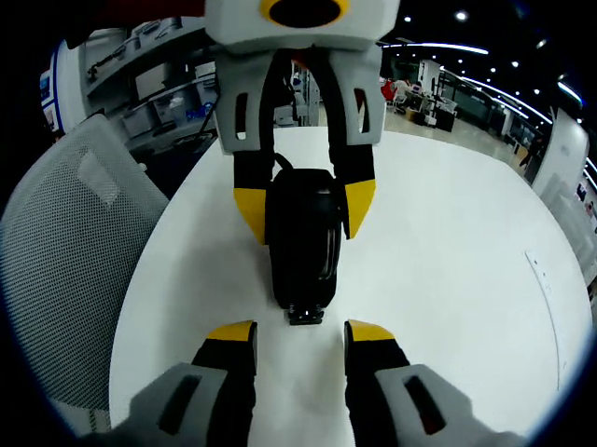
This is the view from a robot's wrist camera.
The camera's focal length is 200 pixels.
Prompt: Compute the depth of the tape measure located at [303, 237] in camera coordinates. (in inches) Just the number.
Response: 4.4

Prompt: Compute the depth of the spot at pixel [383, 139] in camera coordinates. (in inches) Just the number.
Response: 16.1

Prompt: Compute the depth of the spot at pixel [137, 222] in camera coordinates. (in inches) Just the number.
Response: 8.2

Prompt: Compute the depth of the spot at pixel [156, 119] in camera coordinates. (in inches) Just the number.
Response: 38.0

